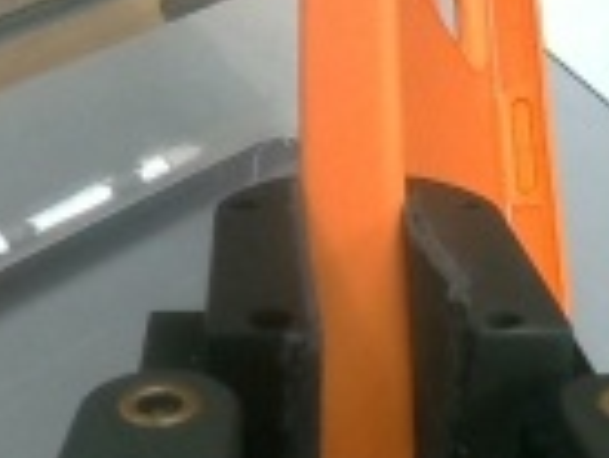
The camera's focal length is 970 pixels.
<question>Length of the straight line joining the orange phone case seen at (362, 273) and pixel (597, 73) in inches? Answer in a sentence.</question>
<answer>Pixel (597, 73) lies at a distance from the orange phone case seen at (362, 273) of about 14.3 inches.</answer>
<question>Out of pixel (531, 362) and the orange phone case seen at (362, 273), which is closer in? Answer in a sentence.</question>
<answer>Checking pixel (531, 362) against the orange phone case seen at (362, 273), the one with less depth is pixel (531, 362).</answer>
<question>What's the distance to pixel (597, 73) from the camera position in inches? Answer in a sentence.</question>
<answer>The z-distance from the camera to pixel (597, 73) is 17.3 inches.</answer>
